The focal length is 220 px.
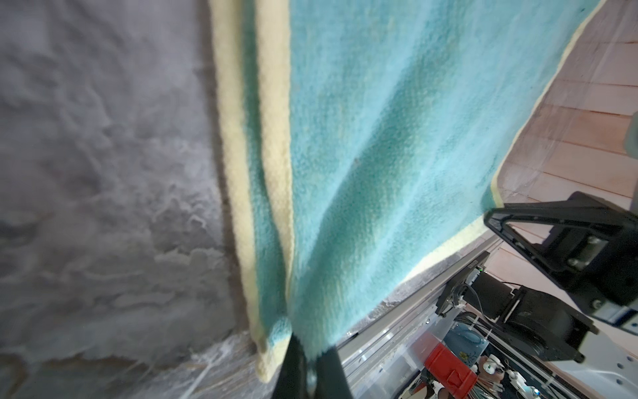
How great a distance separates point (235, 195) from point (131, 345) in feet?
0.167

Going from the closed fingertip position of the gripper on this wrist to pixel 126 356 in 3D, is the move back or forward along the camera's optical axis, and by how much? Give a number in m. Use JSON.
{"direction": "back", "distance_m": 0.029}

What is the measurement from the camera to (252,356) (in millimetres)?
105

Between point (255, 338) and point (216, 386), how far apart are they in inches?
1.11

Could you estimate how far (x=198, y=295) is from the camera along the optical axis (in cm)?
7.1

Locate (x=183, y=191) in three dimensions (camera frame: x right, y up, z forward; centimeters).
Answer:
(-3.2, 0.3, 5.5)

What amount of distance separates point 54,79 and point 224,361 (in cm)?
9.9

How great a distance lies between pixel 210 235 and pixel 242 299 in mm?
32

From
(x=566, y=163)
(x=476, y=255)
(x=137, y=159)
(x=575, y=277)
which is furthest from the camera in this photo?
(x=566, y=163)

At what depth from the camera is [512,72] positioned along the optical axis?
0.351ft

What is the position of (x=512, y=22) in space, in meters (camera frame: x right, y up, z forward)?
(0.076, 0.065, 0.084)

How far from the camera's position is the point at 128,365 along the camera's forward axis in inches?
2.63

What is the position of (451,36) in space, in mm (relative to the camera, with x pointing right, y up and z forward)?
(41, 47, 67)

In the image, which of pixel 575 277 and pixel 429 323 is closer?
pixel 575 277

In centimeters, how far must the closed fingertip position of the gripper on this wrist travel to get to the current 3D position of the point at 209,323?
4.0

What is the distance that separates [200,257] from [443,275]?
33.9cm

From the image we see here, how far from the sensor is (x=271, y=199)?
2.64 inches

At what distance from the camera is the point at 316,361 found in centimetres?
7.1

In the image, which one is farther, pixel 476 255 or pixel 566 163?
pixel 566 163

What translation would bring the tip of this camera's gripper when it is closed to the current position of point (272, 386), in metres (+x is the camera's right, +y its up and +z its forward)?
(-0.023, -0.049, 0.037)

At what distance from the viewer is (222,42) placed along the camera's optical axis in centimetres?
4.5

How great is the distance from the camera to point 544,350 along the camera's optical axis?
329 millimetres

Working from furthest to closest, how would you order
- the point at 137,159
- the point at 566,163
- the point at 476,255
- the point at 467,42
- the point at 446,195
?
the point at 566,163 → the point at 476,255 → the point at 446,195 → the point at 467,42 → the point at 137,159

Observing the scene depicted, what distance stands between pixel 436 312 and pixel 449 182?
353 mm

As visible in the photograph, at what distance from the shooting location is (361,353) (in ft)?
0.741

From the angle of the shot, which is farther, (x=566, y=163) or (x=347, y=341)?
(x=566, y=163)

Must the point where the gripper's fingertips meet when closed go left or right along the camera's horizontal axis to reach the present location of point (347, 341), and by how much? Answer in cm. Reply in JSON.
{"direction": "right", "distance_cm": 3.2}
